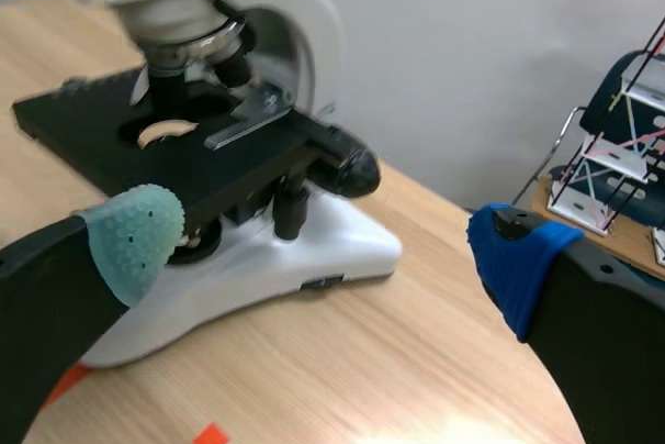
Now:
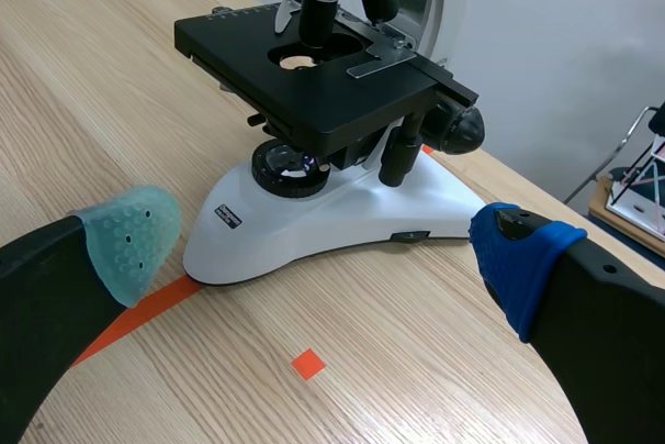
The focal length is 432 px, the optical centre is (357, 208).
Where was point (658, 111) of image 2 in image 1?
[587, 110]
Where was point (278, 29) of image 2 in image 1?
[133, 101]
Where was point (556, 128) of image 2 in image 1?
[496, 132]
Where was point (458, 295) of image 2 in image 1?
[376, 337]
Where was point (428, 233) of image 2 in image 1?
[342, 277]
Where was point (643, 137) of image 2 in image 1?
[576, 135]
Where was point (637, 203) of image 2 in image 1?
[576, 201]
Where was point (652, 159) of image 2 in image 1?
[583, 159]
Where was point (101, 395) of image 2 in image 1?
out of view
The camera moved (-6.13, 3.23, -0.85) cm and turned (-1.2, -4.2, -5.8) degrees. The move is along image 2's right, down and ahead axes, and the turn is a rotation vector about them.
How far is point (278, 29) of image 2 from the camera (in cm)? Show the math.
Same point in image 1: (133, 101)
Lens distortion: small
Corrected for the turn = (133, 101) rotated by (1.2, 4.2, 5.8) degrees = (182, 75)
Parallax in x = 182 - 278 = -96 px
Pixels from centre = 182 - 357 = -175 px
Depth = (focal length * move right - pixels from centre * move ahead) / parallax = (432 * (-6.13) - (-175) * (-0.85)) / (-96) = (-2648.16 - 148.75) / (-96) = -2796.91 / (-96) = 29.1 cm
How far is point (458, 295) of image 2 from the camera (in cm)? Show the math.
Same point in image 1: (376, 337)
Lens distortion: small
Corrected for the turn = (376, 337) rotated by (1.2, 4.2, 5.8) degrees = (395, 331)
Parallax in x = 395 - 458 = -63 px
Pixels from centre = 395 - 357 = 38 px
Depth = (focal length * move right - pixels from centre * move ahead) / parallax = (432 * (-6.13) - 38 * (-0.85)) / (-63) = (-2648.16 - (-32.3)) / (-63) = -2615.86 / (-63) = 41.5 cm
